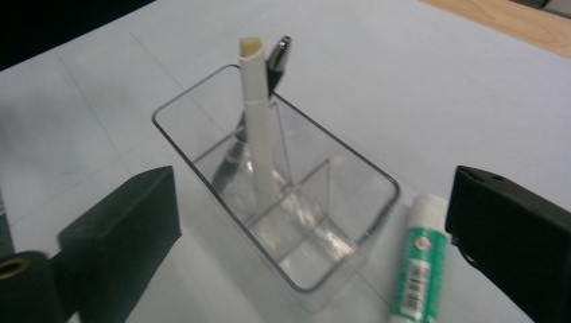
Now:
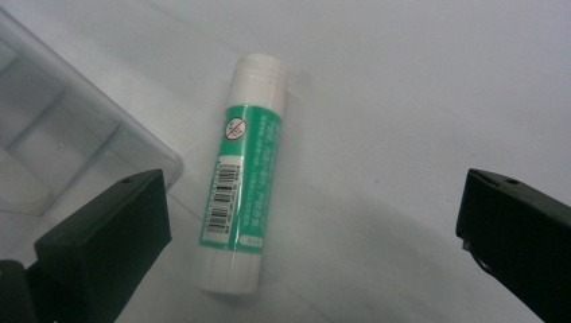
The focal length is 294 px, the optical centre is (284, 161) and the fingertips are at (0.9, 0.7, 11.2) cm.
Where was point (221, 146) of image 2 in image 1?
[411, 251]
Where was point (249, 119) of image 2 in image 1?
[432, 238]
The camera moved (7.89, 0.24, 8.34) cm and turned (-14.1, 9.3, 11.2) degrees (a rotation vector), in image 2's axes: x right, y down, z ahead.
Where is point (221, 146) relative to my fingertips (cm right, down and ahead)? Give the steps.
Match in image 1: (411, 251)
Lens distortion: small
With the camera's turn undone = (411, 251) rotated by (14.1, -9.3, -11.2) degrees = (361, 154)
Parallax in x = 361 − 221 = 140 px
Pixels from centre = 361 − 284 = 77 px
Depth = (focal length × move right − pixels from centre × move ahead) / parallax = (294 × 7.89 − 77 × 8.34) / 140 = (2319.66 − 642.18) / 140 = 1677.48 / 140 = 12.0 cm
Right of the camera = (x − centre x) × depth / focal length = (221 − 284) × 12.0 / 294 = -2.6 cm
Down from the camera = (y − centre y) × depth / focal length = (146 − 161) × 12.0 / 294 = -0.6 cm
From the fingertips = (right, down, depth) − fingertips = (-2.6, -0.6, 12.0) − (0.9, 0.7, 11.2) = (-3.5, -1.3, 0.8) cm
Would the fingertips close on that exact spot? maybe
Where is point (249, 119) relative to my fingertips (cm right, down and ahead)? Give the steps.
Match in image 1: (432, 238)
Lens distortion: small
With the camera's turn undone = (432, 238) rotated by (14.1, -9.3, -11.2) degrees = (378, 139)
Parallax in x = 378 − 249 = 129 px
Pixels from centre = 378 − 284 = 94 px
Depth = (focal length × move right − pixels from centre × move ahead) / parallax = (294 × 7.89 − 94 × 8.34) / 129 = (2319.66 − 783.96) / 129 = 1535.7 / 129 = 11.9 cm
Right of the camera = (x − centre x) × depth / focal length = (249 − 284) × 11.9 / 294 = -1.4 cm
Down from the camera = (y − centre y) × depth / focal length = (119 − 161) × 11.9 / 294 = -1.7 cm
From the fingertips = (right, down, depth) − fingertips = (-1.4, -1.7, 11.9) − (0.9, 0.7, 11.2) = (-2.3, -2.4, 0.7) cm
Would the fingertips close on that exact spot? no
